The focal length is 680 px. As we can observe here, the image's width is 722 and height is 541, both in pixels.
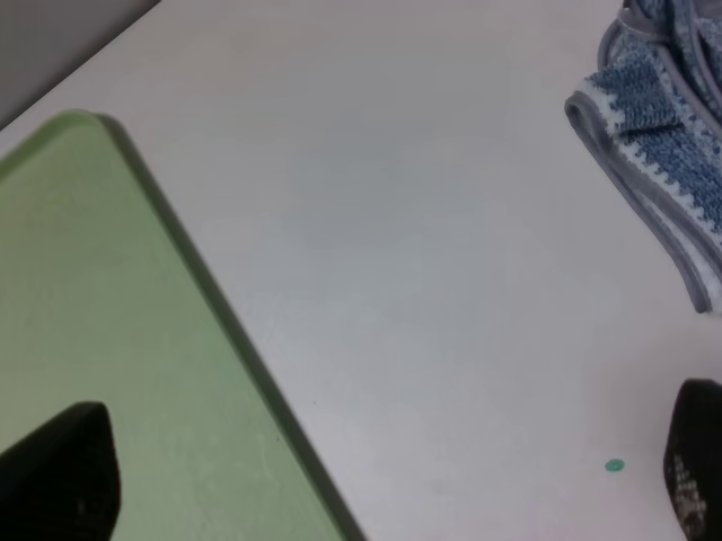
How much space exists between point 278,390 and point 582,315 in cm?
18.0

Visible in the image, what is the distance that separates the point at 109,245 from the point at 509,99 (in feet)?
0.933

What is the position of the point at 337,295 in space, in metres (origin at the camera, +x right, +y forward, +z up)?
(-0.013, 0.415, -0.016)

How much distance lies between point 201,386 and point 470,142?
0.223 m

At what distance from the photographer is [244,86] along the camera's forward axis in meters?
0.474

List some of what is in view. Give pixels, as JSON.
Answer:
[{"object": "hem", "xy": [628, 195]}]

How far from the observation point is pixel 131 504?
0.426 meters

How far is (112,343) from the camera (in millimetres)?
460

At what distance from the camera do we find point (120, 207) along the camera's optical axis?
1.591 feet

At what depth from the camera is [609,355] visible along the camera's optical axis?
35.6 cm

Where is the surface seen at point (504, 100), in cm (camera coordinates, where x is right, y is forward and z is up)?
(8.6, 40.8, 9.9)

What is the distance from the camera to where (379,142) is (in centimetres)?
42.9

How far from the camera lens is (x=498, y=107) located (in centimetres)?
40.8

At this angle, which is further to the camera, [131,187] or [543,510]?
[131,187]

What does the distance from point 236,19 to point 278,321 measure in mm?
222

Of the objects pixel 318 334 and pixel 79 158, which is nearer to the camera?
pixel 318 334

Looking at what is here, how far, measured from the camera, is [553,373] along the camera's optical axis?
0.363m
